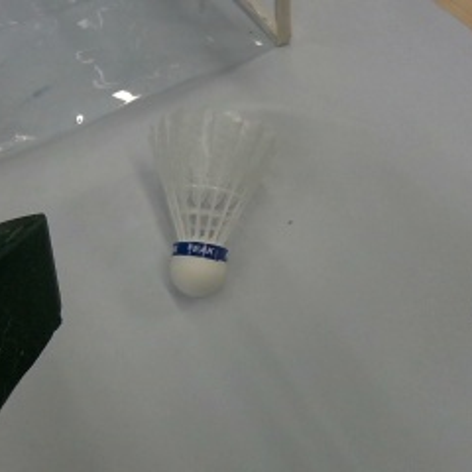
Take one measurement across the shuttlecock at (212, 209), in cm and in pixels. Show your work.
Actual size ≈ 8.2 cm
Edge pixels: (212, 109), (212, 294)
Size in pixels = 294 - 109 = 185 px
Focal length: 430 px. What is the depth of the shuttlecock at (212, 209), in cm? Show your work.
Depth = focal length × actual size / size in pixels = 430 × 8.2 / 185 = 19.1 cm
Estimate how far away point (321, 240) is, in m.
0.22
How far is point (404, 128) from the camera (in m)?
0.26
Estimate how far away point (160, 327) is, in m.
0.20
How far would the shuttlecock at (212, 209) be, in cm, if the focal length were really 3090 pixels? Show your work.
Depth = focal length × actual size / size in pixels = 3090 × 8.2 / 185 = 137.0 cm
